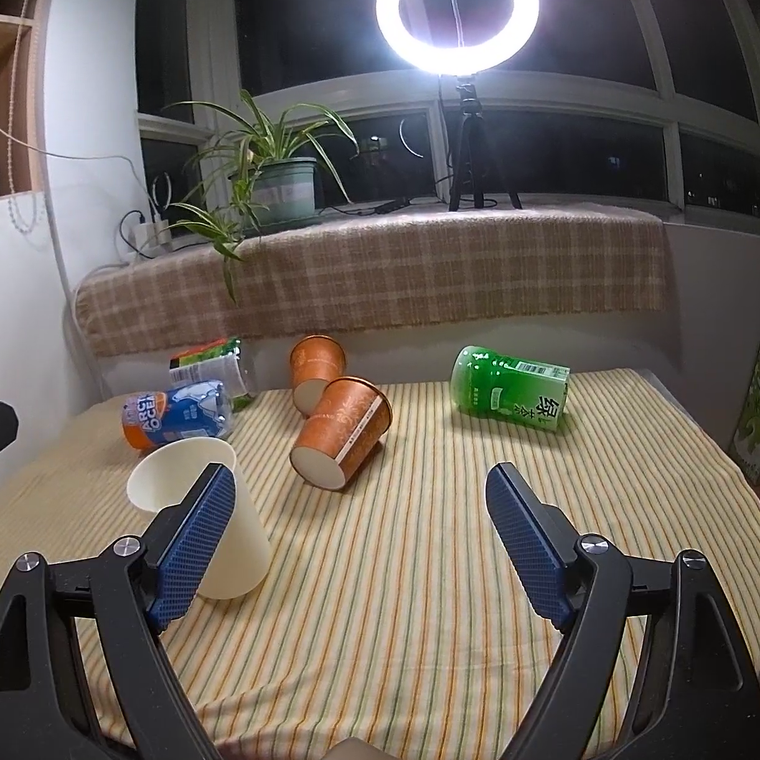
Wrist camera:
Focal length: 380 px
Operator: What is the position of the green bottle in cm, measured from the camera along the axes x right, y up, z backward?
Robot: 12.6, -1.9, -35.6
Operator: Identify the white paper cup and give its position relative to the camera as x, y, z in cm, using the axes x right, y up, z backward.
Robot: -13.3, -7.7, -22.4
